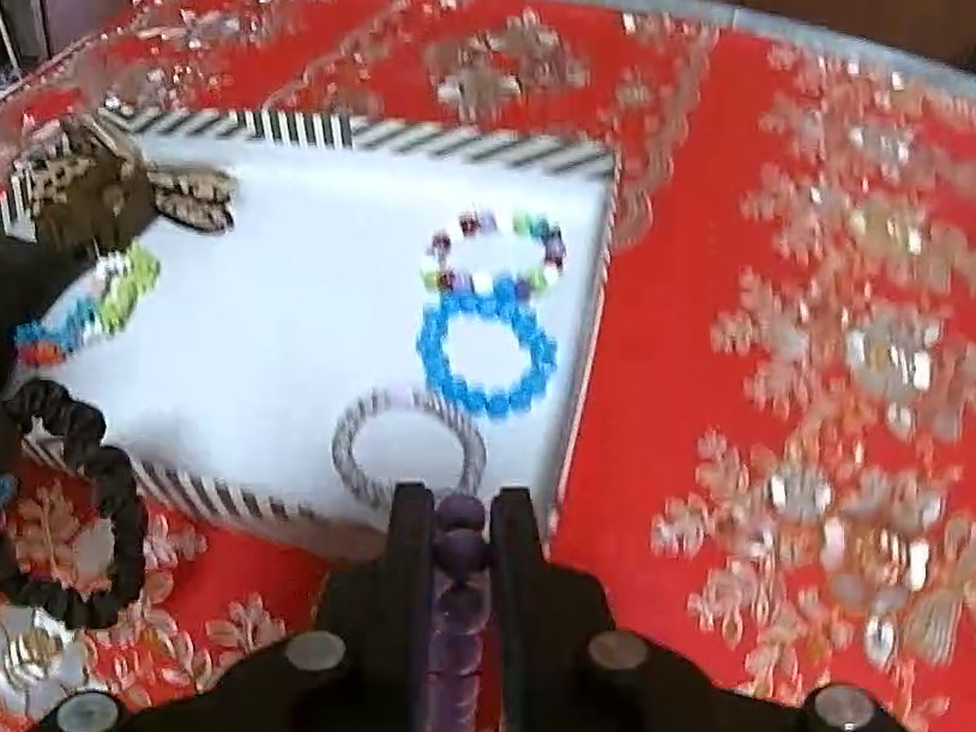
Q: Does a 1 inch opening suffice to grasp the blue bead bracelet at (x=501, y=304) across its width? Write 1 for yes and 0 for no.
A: 0
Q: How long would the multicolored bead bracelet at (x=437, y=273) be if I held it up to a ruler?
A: 2.6 inches
